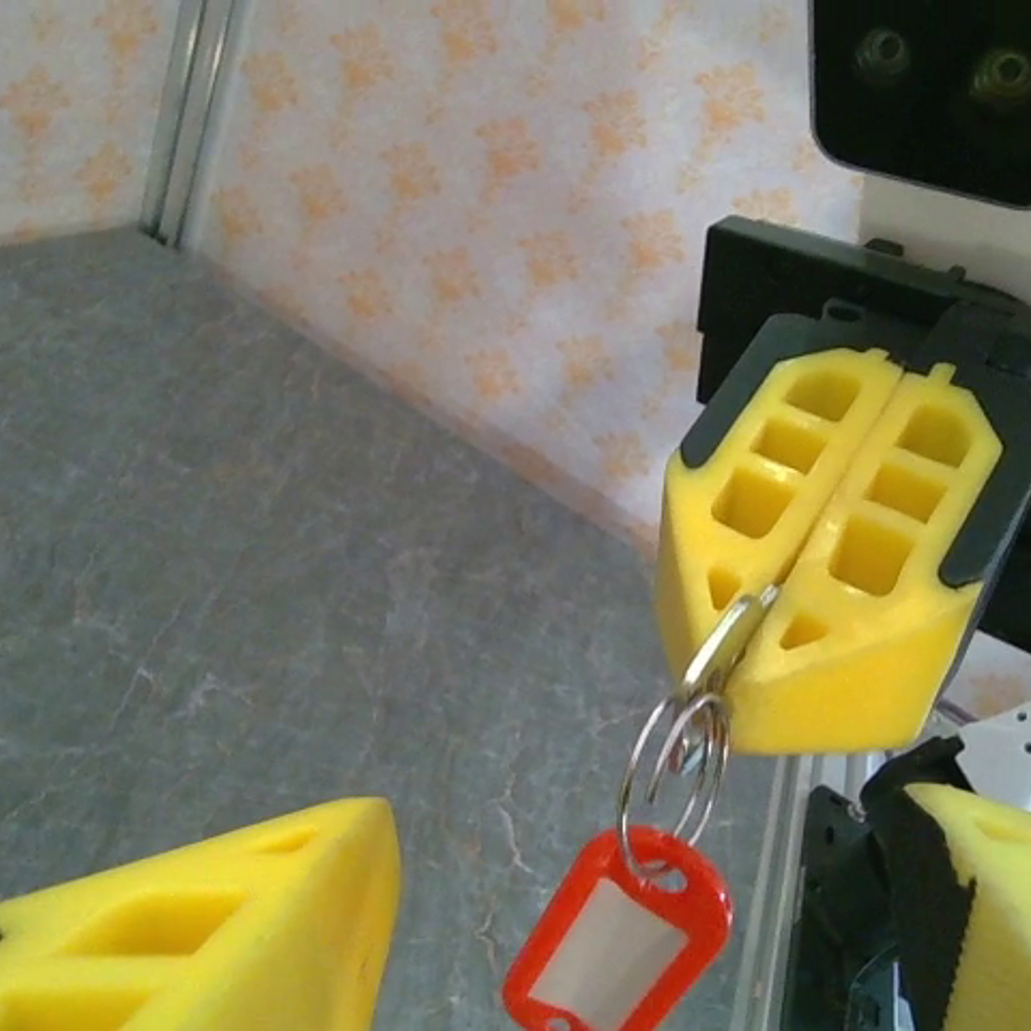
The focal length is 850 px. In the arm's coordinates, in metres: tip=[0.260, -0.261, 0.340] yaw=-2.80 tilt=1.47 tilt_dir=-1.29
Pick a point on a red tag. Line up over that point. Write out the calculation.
Red tag: at (621, 944)
Where the gripper would land: (517, 982)
Gap right in the image ≈ 0.011 m
Gap up in the image ≈ 0.004 m
Image right, in the arm's axes = (cos(yaw), sin(yaw)) = (cos(-2.80), sin(-2.80)) = (-0.942, -0.335)
Image up, in the arm's axes = (-sin(yaw), cos(yaw)) = (0.335, -0.942)
Move = gap right × image right + gap up × image up = 0.011 × (-0.942, -0.335) + 0.004 × (0.335, -0.942) = (-0.009, -0.007) m
Goal = tip + move = (0.260, -0.261) + (-0.009, -0.007) = (0.251, -0.268) m
Length of the move = √((-0.009)² + (-0.007)²) = 0.011 m
Lined up before the move (within 0.02 m)? 0.011 < 0.02, so yes
